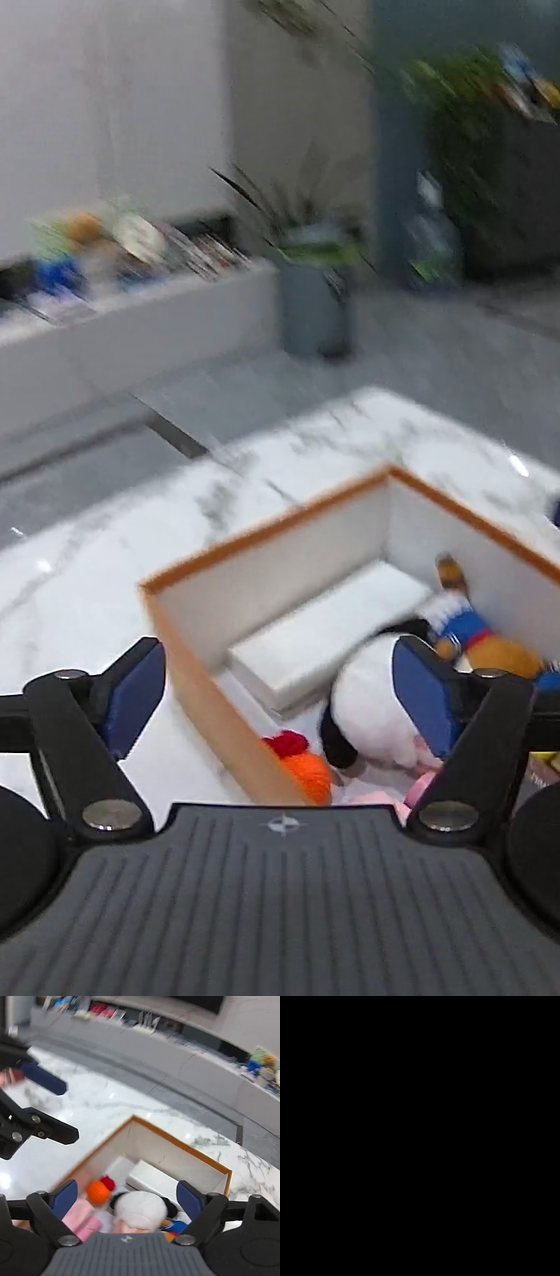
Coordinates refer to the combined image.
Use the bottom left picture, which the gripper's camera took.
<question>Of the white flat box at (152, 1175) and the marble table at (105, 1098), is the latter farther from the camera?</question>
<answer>Yes.</answer>
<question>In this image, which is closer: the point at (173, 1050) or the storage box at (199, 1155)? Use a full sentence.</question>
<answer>Of the point at (173, 1050) and the storage box at (199, 1155), the one in front from the camera's view is the storage box at (199, 1155).</answer>
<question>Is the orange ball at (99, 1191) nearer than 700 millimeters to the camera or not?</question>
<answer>Yes.</answer>
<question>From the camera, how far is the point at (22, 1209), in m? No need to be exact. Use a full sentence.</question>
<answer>In camera coordinates, the point at (22, 1209) has a depth of 0.07 meters.</answer>
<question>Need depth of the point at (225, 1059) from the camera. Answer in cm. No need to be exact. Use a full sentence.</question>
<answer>The distance from the camera to the point at (225, 1059) is 157 centimeters.</answer>
